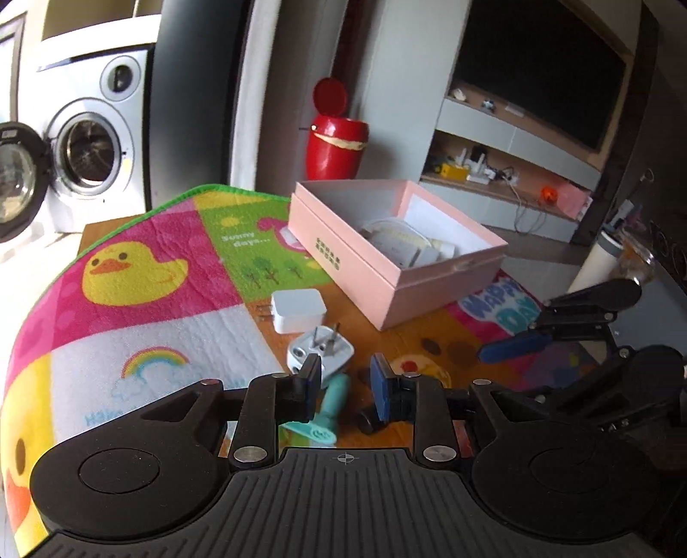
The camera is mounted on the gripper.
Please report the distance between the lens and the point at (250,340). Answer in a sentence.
Its depth is about 0.26 m.
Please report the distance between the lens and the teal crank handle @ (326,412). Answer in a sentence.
Its depth is about 0.20 m.
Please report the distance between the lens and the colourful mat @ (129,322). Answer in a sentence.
Its depth is about 0.23 m.
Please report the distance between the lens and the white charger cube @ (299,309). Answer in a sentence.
Its depth is about 0.27 m.
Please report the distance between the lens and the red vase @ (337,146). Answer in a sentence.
Its depth is about 1.20 m.
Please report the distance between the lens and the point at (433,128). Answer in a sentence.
Its depth is about 1.63 m.
